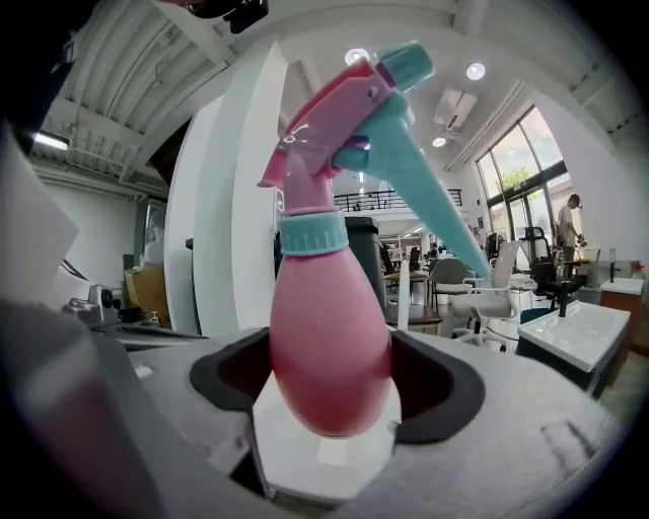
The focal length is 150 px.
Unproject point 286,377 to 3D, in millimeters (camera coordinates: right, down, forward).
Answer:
(-21, 64, 67)

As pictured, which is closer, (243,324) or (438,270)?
(243,324)

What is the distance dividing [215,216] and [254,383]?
527mm

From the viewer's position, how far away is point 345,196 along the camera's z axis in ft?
19.734

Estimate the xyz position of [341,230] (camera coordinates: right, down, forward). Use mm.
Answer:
(7, -12, 69)

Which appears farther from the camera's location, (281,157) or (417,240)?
(417,240)

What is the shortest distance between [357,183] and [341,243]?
686.4cm

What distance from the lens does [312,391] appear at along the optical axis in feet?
0.200

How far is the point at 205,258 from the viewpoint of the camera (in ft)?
1.427

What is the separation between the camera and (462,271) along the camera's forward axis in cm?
125.0

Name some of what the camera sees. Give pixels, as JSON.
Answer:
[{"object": "teal trigger", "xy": [422, 188]}]

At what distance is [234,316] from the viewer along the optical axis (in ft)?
1.342

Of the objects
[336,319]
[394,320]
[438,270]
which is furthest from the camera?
[438,270]

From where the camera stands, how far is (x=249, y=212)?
0.494 metres

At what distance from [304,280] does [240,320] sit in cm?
47.3

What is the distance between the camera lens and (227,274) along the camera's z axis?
41.3 centimetres

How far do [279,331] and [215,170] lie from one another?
628mm

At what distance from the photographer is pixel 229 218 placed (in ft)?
1.358
